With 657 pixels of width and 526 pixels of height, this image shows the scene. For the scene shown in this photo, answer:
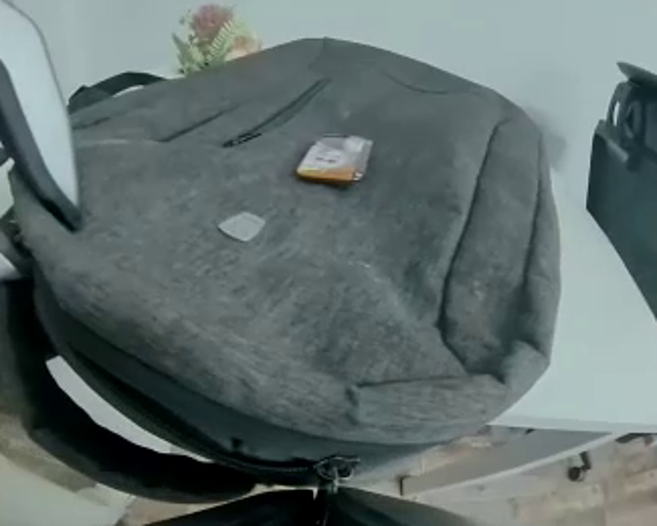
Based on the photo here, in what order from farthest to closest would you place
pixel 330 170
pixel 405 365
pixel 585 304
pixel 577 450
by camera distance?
pixel 577 450, pixel 585 304, pixel 330 170, pixel 405 365

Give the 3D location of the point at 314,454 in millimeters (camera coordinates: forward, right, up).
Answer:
(84, -4, -60)

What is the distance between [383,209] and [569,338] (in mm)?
193

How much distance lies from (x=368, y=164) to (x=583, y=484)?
1.47 meters

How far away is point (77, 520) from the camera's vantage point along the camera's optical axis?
0.36m

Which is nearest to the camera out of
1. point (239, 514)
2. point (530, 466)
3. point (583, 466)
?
point (239, 514)

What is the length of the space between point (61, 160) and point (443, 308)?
0.564 feet

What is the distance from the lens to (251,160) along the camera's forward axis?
20.4cm

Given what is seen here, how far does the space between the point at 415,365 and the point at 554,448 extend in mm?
457

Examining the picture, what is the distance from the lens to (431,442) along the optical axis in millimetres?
88

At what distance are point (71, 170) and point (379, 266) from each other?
0.464ft

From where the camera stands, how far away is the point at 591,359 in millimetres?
204

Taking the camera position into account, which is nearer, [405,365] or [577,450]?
[405,365]

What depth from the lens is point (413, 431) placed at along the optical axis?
0.285 ft

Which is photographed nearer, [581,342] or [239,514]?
[239,514]

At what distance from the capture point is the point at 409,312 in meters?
0.13

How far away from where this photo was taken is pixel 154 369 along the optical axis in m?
0.09

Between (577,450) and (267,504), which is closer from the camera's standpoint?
(267,504)

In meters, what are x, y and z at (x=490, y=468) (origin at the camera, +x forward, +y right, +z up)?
(0.449, 0.313, -0.369)

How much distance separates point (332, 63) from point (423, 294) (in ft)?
1.05

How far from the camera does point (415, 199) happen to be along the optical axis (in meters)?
0.18

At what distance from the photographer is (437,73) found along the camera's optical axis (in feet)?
1.07

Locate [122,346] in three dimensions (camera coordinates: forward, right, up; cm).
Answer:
(9.0, -7.1, -2.6)
